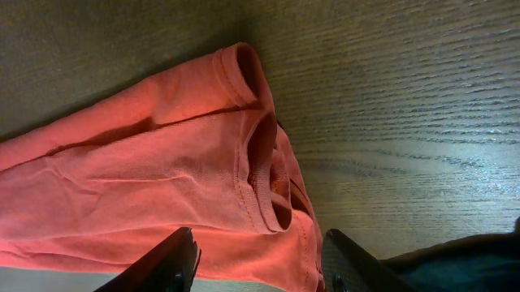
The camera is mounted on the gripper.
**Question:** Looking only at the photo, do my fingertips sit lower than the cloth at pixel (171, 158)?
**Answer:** Yes.

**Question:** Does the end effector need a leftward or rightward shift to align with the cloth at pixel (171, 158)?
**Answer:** Should be left.

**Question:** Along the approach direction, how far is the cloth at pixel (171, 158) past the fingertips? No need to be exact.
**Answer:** About 0.07 m, forward only.

